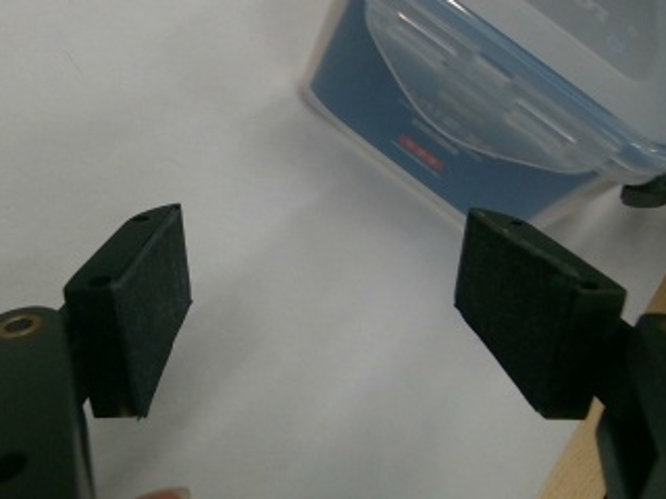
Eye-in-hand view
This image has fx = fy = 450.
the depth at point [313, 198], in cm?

The camera is 17.0 centimeters from point [313, 198].

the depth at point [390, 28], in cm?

The camera is 13.6 centimeters from point [390, 28].

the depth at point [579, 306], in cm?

The camera is 7.8 centimeters from point [579, 306].

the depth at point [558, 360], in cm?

The camera is 8.1 centimeters from point [558, 360].

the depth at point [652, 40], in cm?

The camera is 16.1 centimeters from point [652, 40].

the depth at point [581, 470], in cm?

The camera is 16.2 centimeters from point [581, 470].

